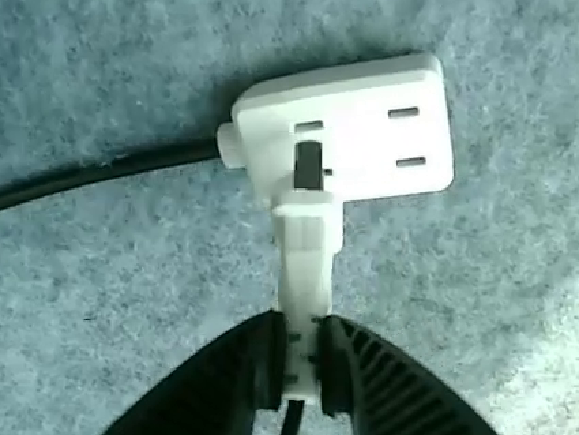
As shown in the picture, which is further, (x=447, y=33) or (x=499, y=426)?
(x=499, y=426)

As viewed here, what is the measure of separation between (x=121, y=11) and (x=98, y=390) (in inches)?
4.49

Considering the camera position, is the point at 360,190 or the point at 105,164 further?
the point at 105,164

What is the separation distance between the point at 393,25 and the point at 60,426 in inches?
6.40

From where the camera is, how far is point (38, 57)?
0.147 metres

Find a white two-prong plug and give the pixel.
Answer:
(307, 246)

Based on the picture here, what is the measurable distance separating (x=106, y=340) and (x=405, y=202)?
97 mm

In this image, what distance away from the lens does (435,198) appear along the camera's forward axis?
0.138m

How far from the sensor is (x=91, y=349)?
0.186 metres

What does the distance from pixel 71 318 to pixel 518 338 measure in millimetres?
123

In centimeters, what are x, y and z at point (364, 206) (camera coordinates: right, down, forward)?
(1.8, -0.3, 14.4)

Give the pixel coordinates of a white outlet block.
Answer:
[353,137]

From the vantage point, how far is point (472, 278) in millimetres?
145

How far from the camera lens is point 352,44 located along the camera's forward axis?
12.7 cm

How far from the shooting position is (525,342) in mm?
149

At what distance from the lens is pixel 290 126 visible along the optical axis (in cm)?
12.9

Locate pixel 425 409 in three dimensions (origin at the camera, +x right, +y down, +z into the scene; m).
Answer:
(0.021, 0.030, 0.095)

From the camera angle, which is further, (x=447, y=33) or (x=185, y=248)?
(x=185, y=248)

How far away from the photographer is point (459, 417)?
93mm
